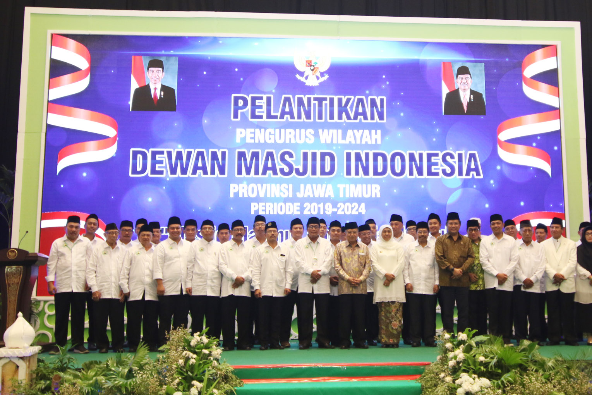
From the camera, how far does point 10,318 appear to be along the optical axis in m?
4.64

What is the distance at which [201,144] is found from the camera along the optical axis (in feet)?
23.9

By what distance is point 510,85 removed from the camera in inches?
301

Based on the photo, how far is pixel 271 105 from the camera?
7418mm

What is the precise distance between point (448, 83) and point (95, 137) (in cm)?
467

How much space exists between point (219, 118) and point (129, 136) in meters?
1.17

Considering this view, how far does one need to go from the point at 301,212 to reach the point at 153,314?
2334mm

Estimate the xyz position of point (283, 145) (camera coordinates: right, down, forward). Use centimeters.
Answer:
(-16, -68, 736)

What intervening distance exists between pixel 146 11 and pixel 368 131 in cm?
331

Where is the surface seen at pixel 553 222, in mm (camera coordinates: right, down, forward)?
(2918, 288, 6406)

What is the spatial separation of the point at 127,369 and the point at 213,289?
178 cm

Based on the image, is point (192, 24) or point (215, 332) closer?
point (215, 332)

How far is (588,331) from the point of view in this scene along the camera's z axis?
19.8 feet

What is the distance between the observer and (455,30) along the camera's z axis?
25.1 feet

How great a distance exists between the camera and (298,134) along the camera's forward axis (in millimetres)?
7398

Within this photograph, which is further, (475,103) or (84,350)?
(475,103)

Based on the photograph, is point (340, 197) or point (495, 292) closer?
point (495, 292)

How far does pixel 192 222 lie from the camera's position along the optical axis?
236 inches

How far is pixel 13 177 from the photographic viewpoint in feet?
24.9

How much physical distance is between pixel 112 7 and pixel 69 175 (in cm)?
255

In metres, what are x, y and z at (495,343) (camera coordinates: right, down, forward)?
(1.55, 1.13, 4.38)

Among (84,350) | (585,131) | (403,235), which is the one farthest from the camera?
(585,131)

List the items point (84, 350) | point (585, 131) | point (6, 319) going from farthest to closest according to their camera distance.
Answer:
point (585, 131) > point (84, 350) > point (6, 319)
